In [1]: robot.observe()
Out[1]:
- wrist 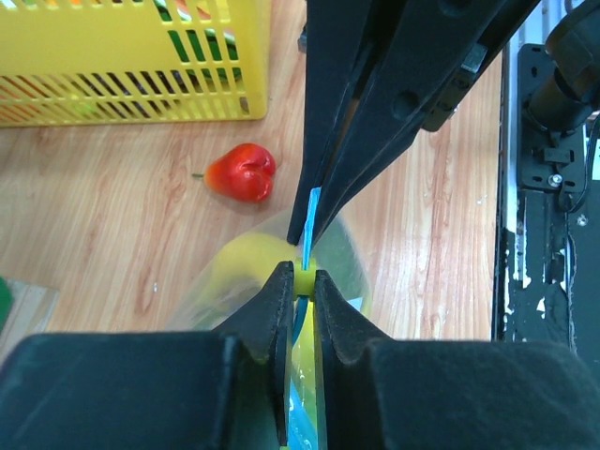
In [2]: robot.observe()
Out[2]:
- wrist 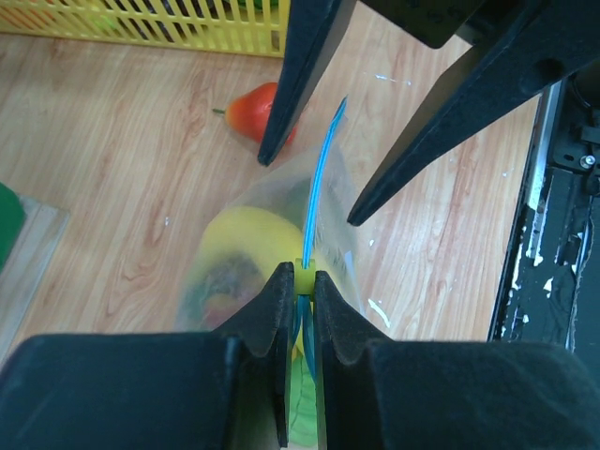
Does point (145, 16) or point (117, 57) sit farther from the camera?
Point (117, 57).
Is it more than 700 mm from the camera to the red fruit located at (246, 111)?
No.
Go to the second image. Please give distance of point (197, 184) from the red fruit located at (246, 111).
About 96 mm.
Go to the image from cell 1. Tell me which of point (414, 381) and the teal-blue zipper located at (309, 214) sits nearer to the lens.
Point (414, 381).
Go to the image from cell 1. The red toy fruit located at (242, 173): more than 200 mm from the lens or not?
Yes.
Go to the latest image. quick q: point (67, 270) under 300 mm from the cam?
No.
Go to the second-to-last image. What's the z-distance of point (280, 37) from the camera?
About 489 mm.
